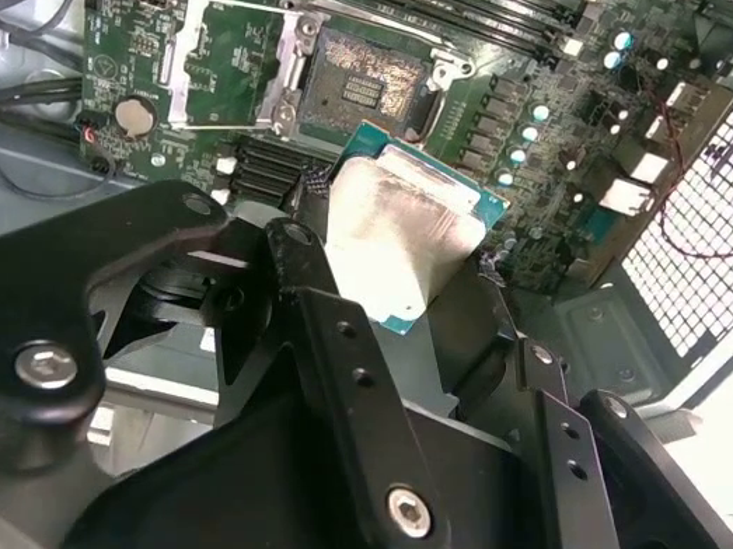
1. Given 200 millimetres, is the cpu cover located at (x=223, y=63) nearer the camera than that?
No
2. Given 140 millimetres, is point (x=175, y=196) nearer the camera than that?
Yes
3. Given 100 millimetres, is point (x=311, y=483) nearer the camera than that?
Yes
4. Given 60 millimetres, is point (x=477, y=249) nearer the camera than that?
No
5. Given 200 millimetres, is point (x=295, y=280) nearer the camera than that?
Yes
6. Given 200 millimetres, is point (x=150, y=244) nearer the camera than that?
Yes
